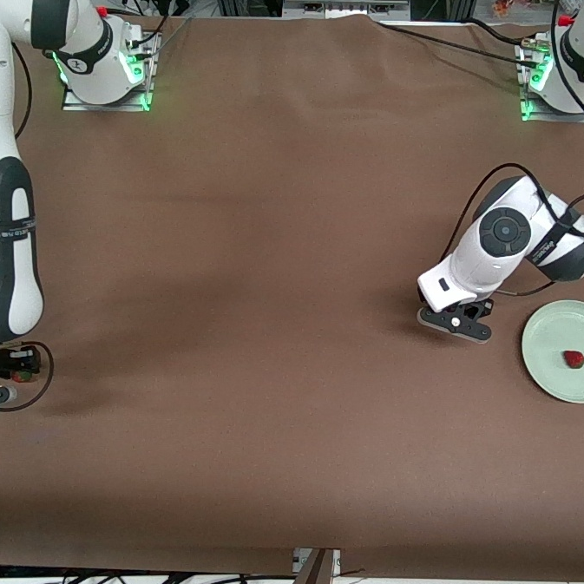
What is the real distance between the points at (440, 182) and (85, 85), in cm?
79.1
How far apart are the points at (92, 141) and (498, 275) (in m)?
0.93
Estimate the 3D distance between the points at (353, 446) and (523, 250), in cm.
47.8
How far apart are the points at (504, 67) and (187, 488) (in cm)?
112.2
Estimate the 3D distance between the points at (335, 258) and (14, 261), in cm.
58.1
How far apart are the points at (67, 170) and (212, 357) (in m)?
0.53
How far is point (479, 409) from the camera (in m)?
1.05
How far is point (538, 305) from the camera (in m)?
1.10
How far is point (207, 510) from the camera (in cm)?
98.4
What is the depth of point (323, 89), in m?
1.25
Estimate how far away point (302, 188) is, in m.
1.19
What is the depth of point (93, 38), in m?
1.13
